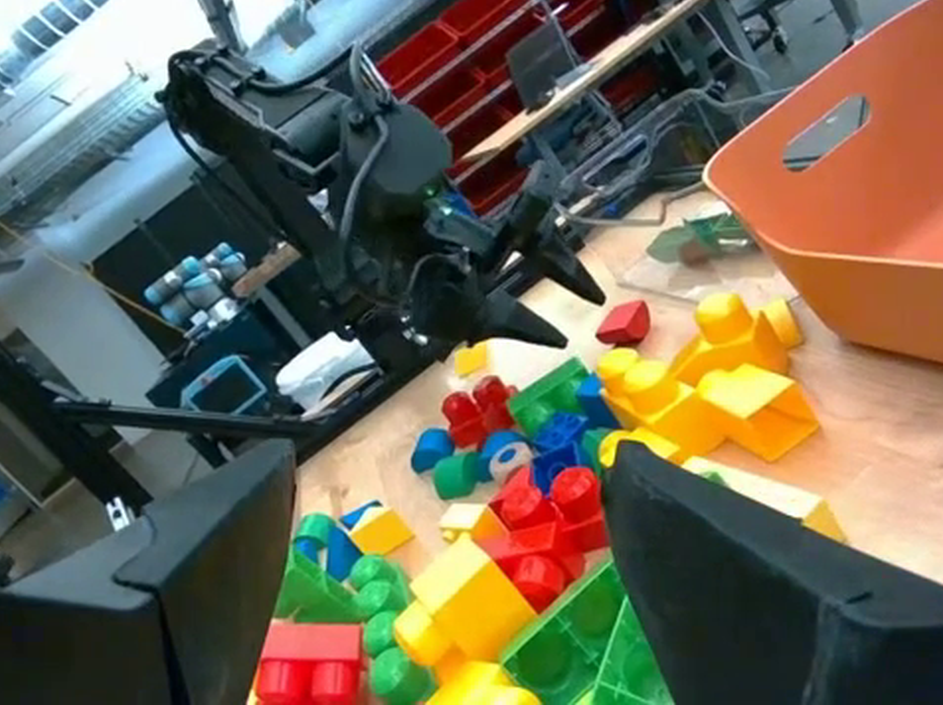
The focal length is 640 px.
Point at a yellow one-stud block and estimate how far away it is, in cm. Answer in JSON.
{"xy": [754, 397], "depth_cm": 32.0}
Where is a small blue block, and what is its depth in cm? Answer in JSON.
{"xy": [433, 449], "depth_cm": 54.5}
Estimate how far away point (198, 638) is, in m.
0.066
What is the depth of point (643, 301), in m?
0.516
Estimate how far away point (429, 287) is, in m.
0.452
